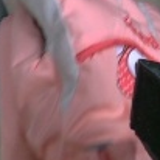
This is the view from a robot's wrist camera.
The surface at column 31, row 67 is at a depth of 17.4 cm.
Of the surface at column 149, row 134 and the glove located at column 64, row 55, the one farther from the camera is the glove located at column 64, row 55.
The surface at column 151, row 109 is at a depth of 9.8 cm.
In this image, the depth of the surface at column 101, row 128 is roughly 13.5 cm.
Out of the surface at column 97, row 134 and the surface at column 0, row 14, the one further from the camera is the surface at column 0, row 14.
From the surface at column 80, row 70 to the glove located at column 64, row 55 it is 1.4 cm.
